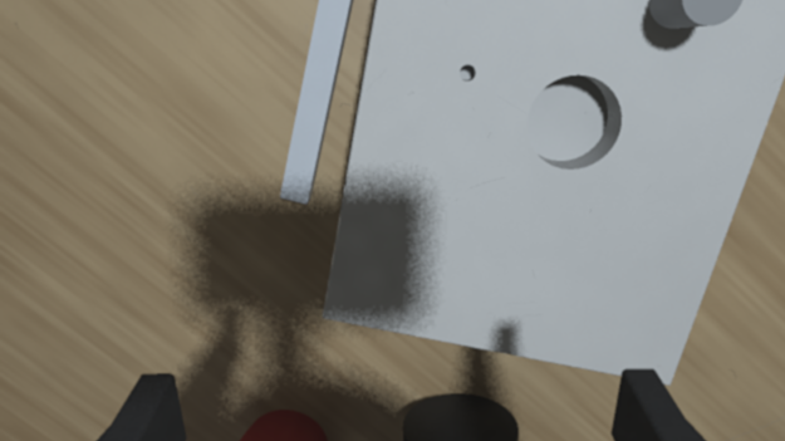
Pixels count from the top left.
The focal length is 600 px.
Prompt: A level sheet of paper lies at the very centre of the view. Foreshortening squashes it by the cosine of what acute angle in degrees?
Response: 17 deg

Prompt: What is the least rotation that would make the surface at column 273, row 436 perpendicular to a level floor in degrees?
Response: 4 deg

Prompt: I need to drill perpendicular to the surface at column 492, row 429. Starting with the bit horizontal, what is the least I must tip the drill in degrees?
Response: 0 deg

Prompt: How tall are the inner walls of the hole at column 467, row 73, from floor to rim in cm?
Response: 0.8 centimeters

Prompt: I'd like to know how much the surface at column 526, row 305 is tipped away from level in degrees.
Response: 0 deg

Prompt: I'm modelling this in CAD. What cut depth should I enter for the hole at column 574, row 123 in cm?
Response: 1.6 centimeters

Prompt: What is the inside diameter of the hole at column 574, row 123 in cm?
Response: 3.1 centimeters

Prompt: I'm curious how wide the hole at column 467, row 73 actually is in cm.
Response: 0.5 centimeters

